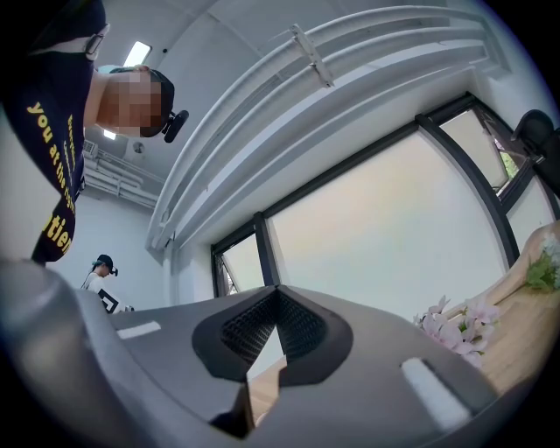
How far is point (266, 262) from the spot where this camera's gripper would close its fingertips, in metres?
1.001

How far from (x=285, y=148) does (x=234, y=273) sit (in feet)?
5.031

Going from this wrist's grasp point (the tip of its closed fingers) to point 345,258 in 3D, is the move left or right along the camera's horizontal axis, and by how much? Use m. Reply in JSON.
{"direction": "right", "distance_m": 0.447}

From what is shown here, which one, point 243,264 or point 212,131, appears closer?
point 212,131

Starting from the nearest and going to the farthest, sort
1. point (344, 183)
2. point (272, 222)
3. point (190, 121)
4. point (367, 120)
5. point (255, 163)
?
point (367, 120)
point (344, 183)
point (255, 163)
point (272, 222)
point (190, 121)

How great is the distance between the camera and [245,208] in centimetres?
117.0

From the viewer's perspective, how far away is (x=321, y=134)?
0.759m

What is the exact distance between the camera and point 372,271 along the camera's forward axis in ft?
2.284

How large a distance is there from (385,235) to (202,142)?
132.7 cm

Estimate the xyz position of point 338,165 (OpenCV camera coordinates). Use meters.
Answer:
(0.459, -0.439, 0.940)

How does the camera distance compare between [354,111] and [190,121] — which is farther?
[190,121]

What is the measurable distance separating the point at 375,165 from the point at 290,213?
0.796 meters

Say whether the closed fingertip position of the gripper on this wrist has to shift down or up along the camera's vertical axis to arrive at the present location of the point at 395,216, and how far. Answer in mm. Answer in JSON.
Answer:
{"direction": "up", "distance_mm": 88}

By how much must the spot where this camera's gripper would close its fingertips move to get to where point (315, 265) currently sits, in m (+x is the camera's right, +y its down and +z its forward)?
(0.272, 0.267, 0.824)

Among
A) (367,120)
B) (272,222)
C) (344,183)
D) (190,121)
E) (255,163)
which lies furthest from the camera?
(190,121)

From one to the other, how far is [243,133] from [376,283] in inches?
50.30

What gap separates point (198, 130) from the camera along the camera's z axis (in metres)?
0.672

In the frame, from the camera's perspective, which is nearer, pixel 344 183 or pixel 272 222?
pixel 344 183

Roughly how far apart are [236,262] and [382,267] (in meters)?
1.500

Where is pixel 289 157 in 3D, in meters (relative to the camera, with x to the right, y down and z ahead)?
(0.069, -0.457, 0.876)

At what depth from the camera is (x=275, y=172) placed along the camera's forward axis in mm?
912

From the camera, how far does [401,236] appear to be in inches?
25.19

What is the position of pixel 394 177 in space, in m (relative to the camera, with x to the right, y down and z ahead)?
(0.796, -0.312, 0.725)

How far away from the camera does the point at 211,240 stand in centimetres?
156.4

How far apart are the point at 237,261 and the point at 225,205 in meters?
0.738

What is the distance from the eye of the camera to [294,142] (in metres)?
0.900

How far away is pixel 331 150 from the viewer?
818 mm
